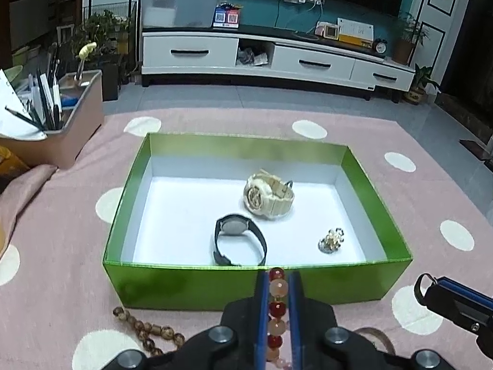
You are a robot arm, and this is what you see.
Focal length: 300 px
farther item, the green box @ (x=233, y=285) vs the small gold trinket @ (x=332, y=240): small gold trinket
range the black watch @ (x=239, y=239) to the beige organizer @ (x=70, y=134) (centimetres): 30
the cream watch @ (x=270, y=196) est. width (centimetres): 6
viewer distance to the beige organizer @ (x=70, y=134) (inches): 14
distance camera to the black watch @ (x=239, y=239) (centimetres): 34
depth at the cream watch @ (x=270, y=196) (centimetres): 35
